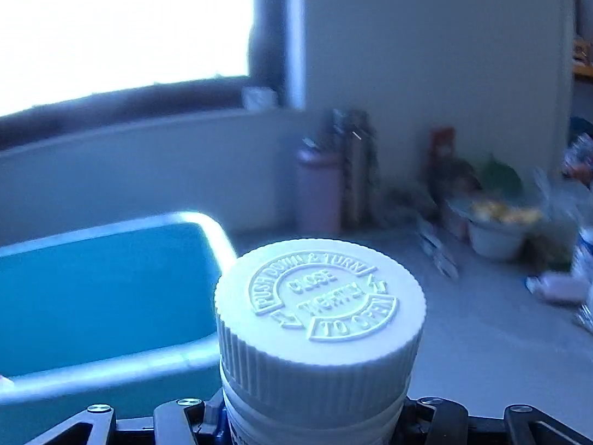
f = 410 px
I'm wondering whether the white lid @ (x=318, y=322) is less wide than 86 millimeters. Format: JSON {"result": true}
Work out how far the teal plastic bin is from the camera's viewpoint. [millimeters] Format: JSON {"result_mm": 399}
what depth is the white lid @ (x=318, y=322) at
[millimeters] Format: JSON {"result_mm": 81}
